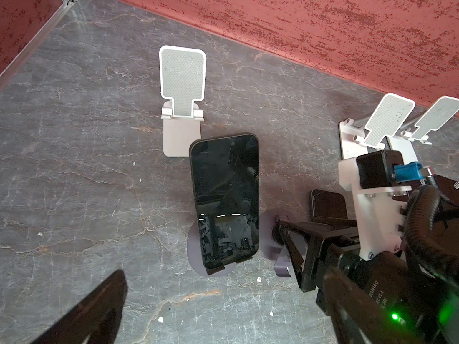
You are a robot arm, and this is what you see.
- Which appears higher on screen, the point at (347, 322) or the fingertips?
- The fingertips are higher in the picture.
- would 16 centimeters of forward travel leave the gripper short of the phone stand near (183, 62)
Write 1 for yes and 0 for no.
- 1
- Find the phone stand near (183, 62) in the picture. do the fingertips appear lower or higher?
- In the picture, the fingertips appear lower than the phone stand near (183, 62).
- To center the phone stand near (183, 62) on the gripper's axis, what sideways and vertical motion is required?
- The gripper should go 60 millimeters to the left and 83 millimeters up.
